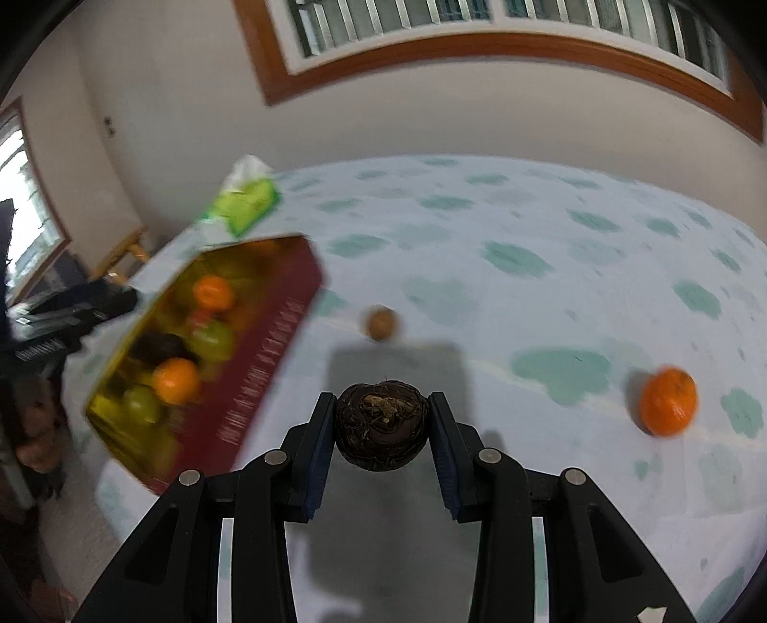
Suppose a camera move to centre the tangerine at [177, 377] is too large. Which side of centre will the tangerine at [177, 377] end up on, left or right? Answer: right
A person stands opposite the camera, facing it. Is 'reach left from the tangerine at [177, 377]' the right advice for getting the small brown fruit at [382, 321]? Answer: yes
Splitting the image with a vertical line between the small brown fruit at [382, 321] and the small orange fruit at [214, 295], is the small orange fruit at [214, 295] in the right or left part? Answer: left
With left and right reversed by mistake, which of the dark brown fruit at [382, 422] or the small orange fruit at [214, 295] would be picked as 'the one on the left'? Answer: the dark brown fruit
